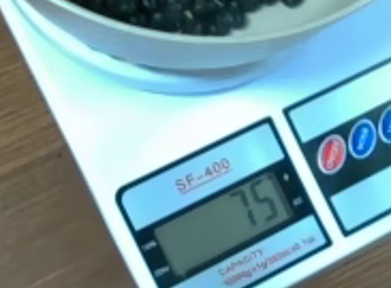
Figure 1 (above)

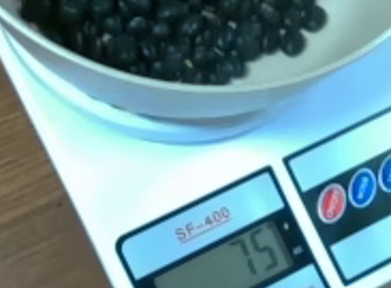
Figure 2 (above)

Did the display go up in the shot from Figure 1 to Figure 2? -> no
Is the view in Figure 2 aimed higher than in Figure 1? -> yes
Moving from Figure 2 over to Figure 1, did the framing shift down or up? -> down
